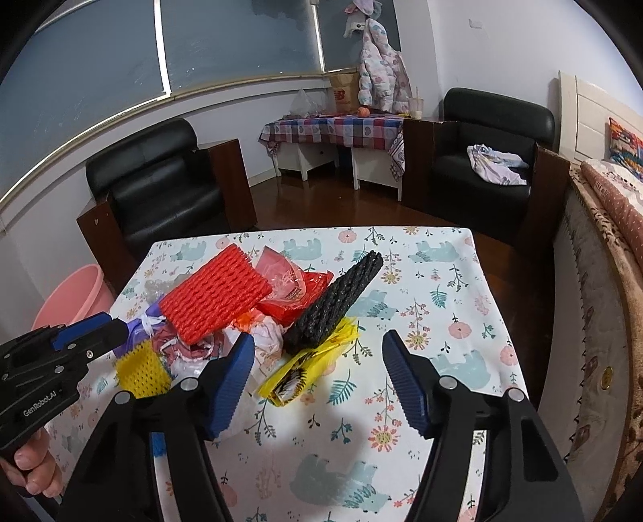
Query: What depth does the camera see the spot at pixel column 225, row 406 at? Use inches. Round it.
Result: Maybe 3 inches.
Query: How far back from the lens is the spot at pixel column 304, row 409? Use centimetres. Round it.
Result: Around 17 centimetres.
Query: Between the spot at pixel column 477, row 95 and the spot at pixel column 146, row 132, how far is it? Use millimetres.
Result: That's roughly 2193 millimetres.
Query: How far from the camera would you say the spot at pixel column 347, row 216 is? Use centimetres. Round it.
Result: The camera is 141 centimetres from the spot at pixel column 347, row 216.
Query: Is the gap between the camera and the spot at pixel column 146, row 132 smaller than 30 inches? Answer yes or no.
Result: No.
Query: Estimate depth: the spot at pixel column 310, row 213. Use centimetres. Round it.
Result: About 150 centimetres from the camera.
